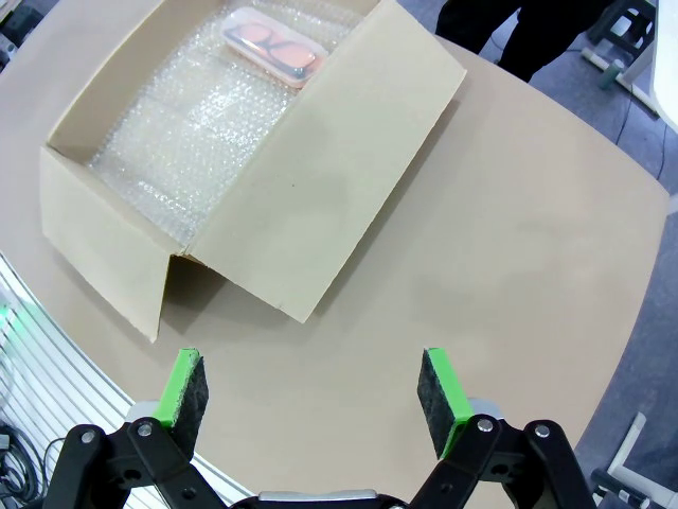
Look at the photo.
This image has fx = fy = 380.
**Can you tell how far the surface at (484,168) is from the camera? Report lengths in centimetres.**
approximately 41 cm

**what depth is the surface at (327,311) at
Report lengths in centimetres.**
approximately 39 cm

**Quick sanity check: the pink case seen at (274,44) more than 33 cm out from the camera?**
yes

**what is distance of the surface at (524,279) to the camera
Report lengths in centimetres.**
approximately 39 cm

